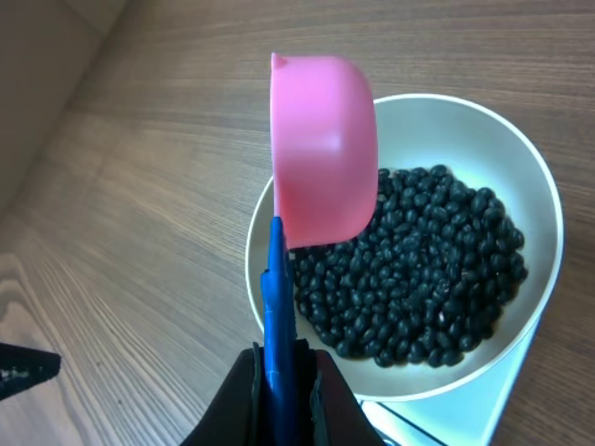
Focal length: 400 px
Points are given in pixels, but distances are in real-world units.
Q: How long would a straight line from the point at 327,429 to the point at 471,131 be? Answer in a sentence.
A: The vector from the point at 327,429 to the point at 471,131 has a length of 20.0 cm.
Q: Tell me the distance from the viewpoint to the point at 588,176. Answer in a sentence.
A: The point at 588,176 has a depth from the camera of 26.0 cm.
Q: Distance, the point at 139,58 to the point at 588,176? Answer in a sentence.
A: A string stretched from the point at 139,58 to the point at 588,176 would measure 65.3 cm.
